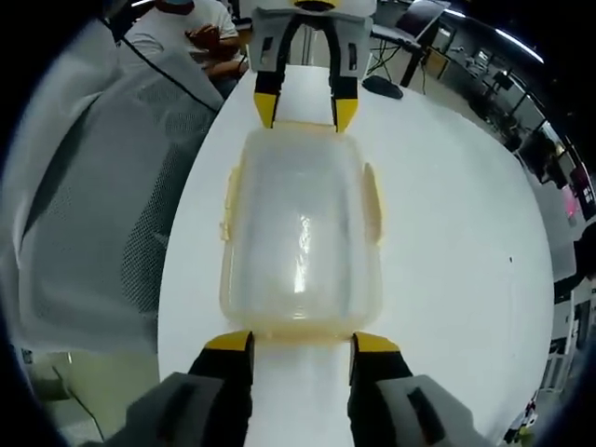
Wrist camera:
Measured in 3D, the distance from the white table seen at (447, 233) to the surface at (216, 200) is twelve inches.
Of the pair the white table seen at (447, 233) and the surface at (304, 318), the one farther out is the white table seen at (447, 233).
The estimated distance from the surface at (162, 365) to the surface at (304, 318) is seven inches.
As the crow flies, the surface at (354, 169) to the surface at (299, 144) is three inches.
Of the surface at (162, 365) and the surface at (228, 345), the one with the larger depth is the surface at (162, 365).
